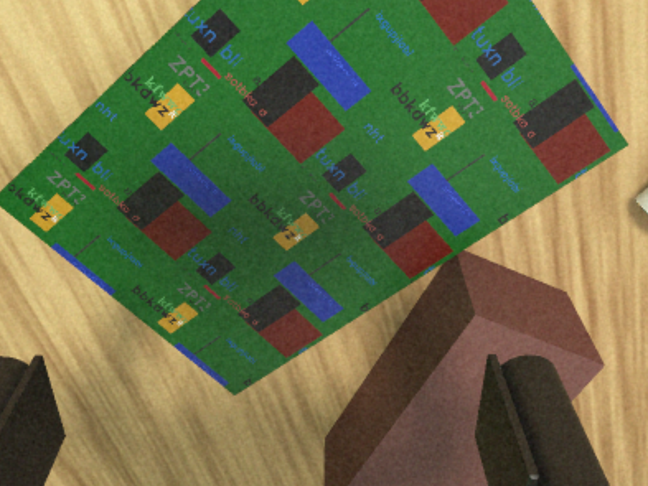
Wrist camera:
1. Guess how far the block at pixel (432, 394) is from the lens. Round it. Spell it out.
twenty-two centimetres
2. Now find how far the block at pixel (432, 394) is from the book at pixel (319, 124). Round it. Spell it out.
ten centimetres
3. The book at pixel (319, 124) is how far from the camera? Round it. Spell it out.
twenty centimetres
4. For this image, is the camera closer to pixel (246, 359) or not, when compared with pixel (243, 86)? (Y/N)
N
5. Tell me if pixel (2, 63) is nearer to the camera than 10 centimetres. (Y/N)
N
